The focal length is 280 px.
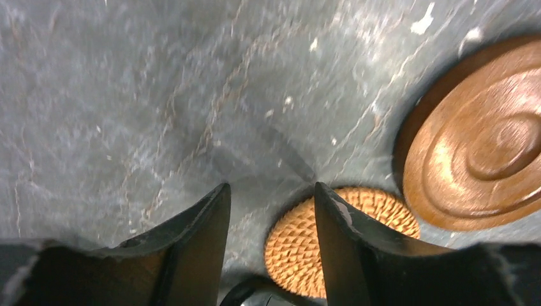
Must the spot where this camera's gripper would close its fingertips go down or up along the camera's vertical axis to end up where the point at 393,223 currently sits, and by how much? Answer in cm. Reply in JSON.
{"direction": "down", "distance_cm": 2.3}

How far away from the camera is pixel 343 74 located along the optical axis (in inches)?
4.86

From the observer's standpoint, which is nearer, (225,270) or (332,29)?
(332,29)

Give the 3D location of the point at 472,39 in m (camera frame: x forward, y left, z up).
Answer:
(0.119, -0.086, 0.050)

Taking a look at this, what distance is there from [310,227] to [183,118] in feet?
0.315

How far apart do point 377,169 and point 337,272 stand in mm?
76

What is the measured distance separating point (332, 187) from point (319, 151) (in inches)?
1.01

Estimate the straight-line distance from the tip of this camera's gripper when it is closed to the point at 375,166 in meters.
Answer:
0.058

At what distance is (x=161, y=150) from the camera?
0.448 ft

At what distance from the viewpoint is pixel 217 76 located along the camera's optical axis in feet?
0.394

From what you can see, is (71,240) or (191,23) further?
(71,240)

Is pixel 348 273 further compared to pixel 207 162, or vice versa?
pixel 207 162

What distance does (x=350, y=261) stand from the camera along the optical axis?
78 mm

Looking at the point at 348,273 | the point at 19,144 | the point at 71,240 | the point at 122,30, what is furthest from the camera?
the point at 71,240

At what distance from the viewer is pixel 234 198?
156 millimetres

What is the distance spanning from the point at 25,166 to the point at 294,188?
137 millimetres

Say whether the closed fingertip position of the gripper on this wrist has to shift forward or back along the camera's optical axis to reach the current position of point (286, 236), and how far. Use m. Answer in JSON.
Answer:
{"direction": "forward", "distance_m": 0.019}

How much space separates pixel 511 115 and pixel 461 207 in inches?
2.20

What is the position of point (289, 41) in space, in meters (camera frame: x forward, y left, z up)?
(0.115, -0.006, 0.047)

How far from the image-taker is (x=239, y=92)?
0.124 meters

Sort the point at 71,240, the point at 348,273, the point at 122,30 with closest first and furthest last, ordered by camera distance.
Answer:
the point at 348,273 < the point at 122,30 < the point at 71,240

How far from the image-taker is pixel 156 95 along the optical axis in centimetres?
12.3

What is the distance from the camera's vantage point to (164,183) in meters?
0.147

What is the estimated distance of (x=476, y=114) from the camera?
128mm

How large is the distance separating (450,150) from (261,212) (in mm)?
106

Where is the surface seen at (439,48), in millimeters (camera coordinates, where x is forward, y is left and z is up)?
(120, -72, 46)

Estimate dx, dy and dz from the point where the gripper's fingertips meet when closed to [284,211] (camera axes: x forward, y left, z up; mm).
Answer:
(14, -8, -16)
